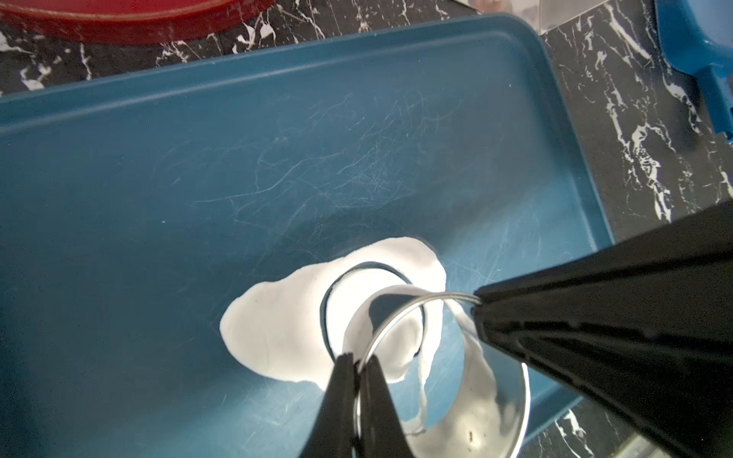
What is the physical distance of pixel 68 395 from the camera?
0.395ft

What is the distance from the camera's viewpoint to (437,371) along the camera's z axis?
163mm

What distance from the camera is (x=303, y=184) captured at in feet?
0.506

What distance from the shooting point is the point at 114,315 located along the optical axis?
127mm

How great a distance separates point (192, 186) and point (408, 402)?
17.2cm

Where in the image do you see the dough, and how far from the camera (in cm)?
(273, 329), 14.0 cm

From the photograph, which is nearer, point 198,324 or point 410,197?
point 198,324

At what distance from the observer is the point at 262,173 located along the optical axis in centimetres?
14.9

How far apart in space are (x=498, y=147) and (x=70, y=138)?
0.845 ft

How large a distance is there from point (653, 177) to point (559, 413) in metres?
0.220

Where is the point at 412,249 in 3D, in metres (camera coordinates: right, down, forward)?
(0.034, 0.015, 0.163)

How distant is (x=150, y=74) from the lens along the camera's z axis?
0.447ft

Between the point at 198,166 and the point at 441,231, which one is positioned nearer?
the point at 198,166

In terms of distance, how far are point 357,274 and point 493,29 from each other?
20.6cm

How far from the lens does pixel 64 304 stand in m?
0.123

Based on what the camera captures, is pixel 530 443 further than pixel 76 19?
Yes

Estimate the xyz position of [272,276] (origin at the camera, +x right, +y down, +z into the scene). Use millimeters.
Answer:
(-49, 28, 146)

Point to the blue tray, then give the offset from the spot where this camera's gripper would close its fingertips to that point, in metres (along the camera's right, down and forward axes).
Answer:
[199,158], offset (-0.089, -0.084, 0.047)

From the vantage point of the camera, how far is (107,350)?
0.125m
